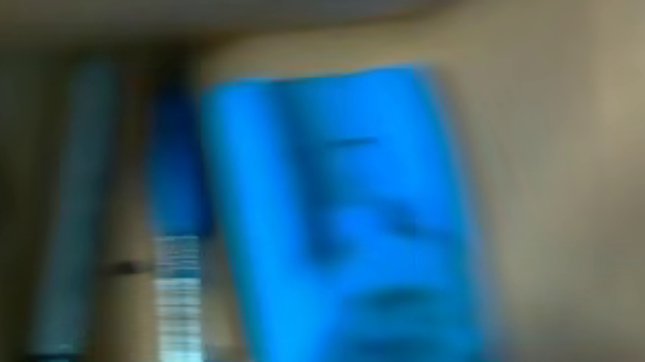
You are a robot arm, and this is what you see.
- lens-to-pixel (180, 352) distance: 19 centimeters
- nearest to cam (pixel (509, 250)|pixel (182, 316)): pixel (182, 316)
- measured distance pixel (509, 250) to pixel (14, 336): 15 centimeters
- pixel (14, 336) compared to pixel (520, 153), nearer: pixel (14, 336)
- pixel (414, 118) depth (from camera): 20 centimeters
